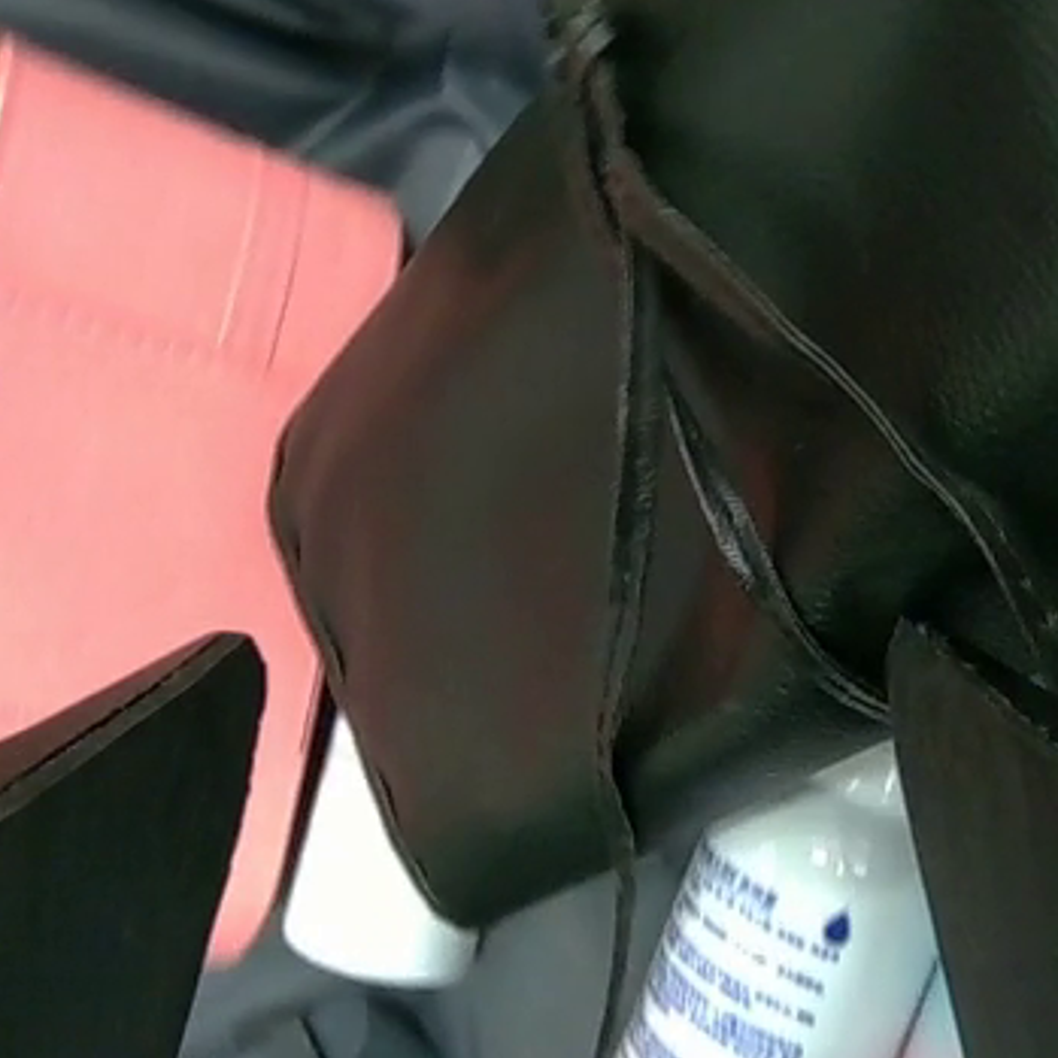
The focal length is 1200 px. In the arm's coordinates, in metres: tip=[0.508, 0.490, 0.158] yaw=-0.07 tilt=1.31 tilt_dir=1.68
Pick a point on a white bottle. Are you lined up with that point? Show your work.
White bottle: at (795, 959)
Spot straight below the gripper: (656, 680)
Offset right in the picture ≈ -0.003 m
Offset up in the picture ≈ -0.035 m
Picture right, in the arm's axes = (cos(yaw), sin(yaw)) = (cos(-0.07), sin(-0.07)) = (0.998, -0.070)
Picture up, in the arm's axes = (-sin(yaw), cos(yaw)) = (0.070, 0.998)
Move = offset right × picture right + offset up × picture up = -0.003 × (0.998, -0.070) + (-0.035) × (0.070, 0.998) = (-0.005, -0.035) m
Target = tip + move = (0.508, 0.490) + (-0.005, -0.035) = (0.503, 0.455) m
Distance to move = √((-0.005)² + (-0.035)²) = 0.035 m
Lined up (within 0.02 m)? 0.035 ≥ 0.02, so no
